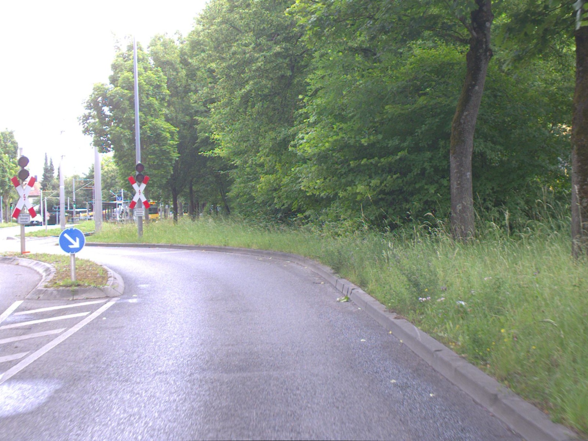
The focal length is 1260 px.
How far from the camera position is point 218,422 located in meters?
8.52

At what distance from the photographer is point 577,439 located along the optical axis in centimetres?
709

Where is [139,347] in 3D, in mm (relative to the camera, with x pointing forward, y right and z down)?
(12771, -1569, 1276)

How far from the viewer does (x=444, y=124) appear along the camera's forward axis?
23.9m

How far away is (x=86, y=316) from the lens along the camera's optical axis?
1582cm

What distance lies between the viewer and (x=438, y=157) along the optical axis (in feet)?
79.6

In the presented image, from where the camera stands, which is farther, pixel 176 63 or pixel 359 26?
pixel 176 63

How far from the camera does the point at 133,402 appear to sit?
927 centimetres

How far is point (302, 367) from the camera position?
10958mm

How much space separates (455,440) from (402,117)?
17.1m

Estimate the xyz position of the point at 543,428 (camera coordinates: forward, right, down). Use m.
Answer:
(7.55, 1.49, 1.24)

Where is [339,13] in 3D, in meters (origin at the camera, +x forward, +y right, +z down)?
(24.70, 0.90, -4.04)

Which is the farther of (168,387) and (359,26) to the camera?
(359,26)

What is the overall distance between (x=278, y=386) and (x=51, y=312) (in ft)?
24.6

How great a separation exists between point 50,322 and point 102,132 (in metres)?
39.9

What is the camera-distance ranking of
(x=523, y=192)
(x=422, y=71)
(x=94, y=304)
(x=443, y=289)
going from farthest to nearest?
(x=422, y=71) → (x=523, y=192) → (x=94, y=304) → (x=443, y=289)

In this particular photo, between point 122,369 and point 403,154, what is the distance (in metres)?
14.2

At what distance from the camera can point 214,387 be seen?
9.91 metres

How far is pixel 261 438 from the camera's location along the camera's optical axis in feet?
25.8

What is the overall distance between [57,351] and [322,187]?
1466 centimetres

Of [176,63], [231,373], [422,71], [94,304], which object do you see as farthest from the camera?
[176,63]

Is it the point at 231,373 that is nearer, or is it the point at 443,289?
the point at 231,373

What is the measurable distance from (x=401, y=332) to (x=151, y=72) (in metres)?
41.8
